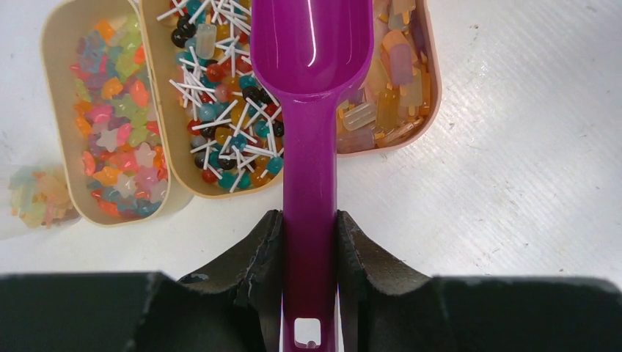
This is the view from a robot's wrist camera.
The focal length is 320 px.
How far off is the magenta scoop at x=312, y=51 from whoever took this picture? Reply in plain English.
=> Seen from the camera, the magenta scoop at x=312, y=51 lies at a depth of 15.3 cm.
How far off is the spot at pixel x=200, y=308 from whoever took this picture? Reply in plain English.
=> Seen from the camera, the spot at pixel x=200, y=308 lies at a depth of 4.4 cm.
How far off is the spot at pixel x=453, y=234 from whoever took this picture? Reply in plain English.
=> Seen from the camera, the spot at pixel x=453, y=234 lies at a depth of 24.5 cm.
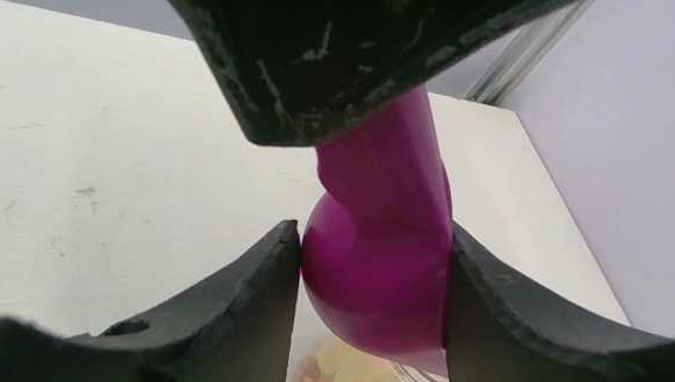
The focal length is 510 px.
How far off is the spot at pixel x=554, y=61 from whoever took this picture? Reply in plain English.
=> Seen from the camera, the spot at pixel x=554, y=61 lies at a depth of 56.2 cm.
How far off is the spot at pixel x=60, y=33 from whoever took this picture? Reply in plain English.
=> Seen from the camera, the spot at pixel x=60, y=33 lies at a depth of 37.4 cm.
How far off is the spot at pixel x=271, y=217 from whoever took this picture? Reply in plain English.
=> Seen from the camera, the spot at pixel x=271, y=217 lies at a depth of 35.6 cm.
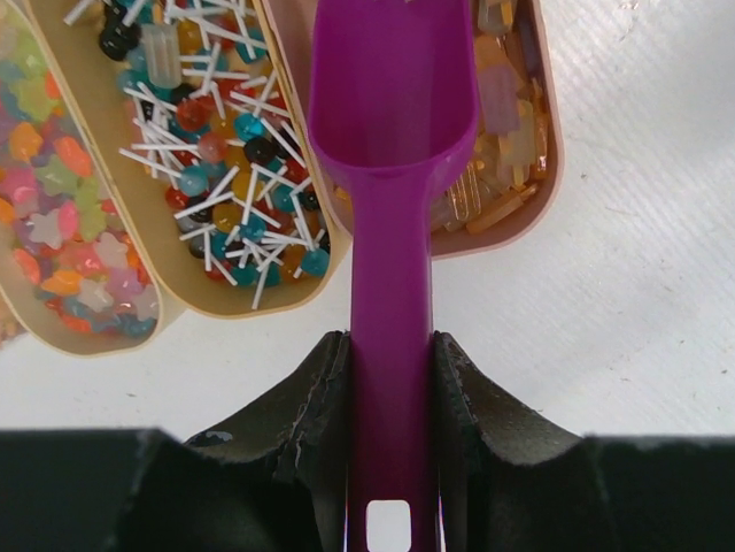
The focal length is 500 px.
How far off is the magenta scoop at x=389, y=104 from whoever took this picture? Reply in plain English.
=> Seen from the camera, the magenta scoop at x=389, y=104 lies at a depth of 15.6 cm.
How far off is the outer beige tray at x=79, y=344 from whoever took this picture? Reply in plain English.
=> Seen from the camera, the outer beige tray at x=79, y=344 lies at a depth of 30.3 cm.
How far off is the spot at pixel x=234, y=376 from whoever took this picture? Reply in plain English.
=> Seen from the camera, the spot at pixel x=234, y=376 lies at a depth of 33.5 cm.
